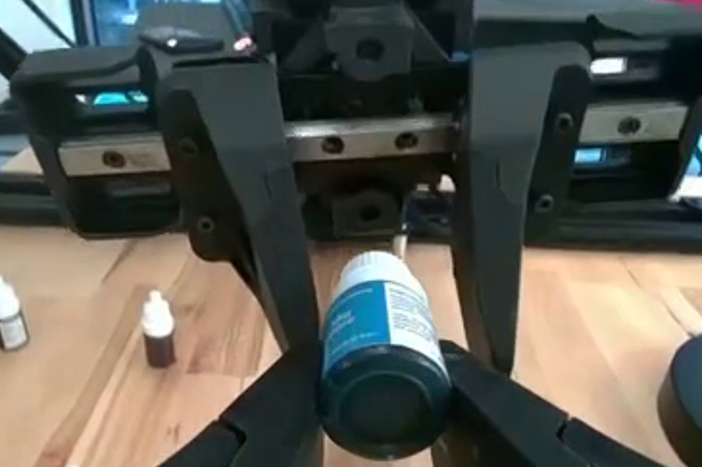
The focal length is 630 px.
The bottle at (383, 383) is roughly 1.7 centimetres across.
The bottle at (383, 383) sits 8.6 centimetres from the camera.
